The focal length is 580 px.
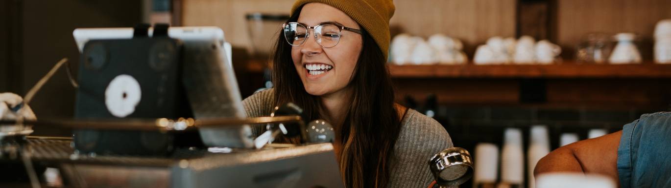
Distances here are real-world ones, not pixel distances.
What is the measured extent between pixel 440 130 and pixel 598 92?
1.47 metres

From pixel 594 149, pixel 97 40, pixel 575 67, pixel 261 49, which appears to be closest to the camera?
pixel 97 40

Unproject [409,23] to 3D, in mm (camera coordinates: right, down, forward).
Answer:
(343, -328, 2691)

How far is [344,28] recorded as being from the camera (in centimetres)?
134

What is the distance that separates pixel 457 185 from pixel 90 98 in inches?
21.1

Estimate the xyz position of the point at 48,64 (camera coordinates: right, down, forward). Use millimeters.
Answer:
(-1135, -116, 2303)

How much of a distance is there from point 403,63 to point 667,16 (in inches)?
43.0

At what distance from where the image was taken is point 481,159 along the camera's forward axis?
2297 mm

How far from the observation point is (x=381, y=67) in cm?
145

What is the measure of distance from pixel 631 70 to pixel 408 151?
133cm

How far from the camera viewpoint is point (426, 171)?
4.25 feet

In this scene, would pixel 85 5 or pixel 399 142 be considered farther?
pixel 85 5

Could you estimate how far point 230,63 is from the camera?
2.49 m

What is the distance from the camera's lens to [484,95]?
8.83 ft

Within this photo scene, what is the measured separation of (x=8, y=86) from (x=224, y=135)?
1.78 meters

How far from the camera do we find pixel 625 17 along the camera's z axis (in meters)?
2.46

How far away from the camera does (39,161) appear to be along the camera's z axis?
606 mm

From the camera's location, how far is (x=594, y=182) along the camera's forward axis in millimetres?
401

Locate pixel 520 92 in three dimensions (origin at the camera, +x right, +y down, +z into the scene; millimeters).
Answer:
(838, -7, 2641)

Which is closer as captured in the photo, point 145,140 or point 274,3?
point 145,140

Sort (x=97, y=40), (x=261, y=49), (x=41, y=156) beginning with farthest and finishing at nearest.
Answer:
(x=261, y=49) → (x=97, y=40) → (x=41, y=156)

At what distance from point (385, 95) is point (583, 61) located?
1.25 metres

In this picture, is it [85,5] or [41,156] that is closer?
[41,156]
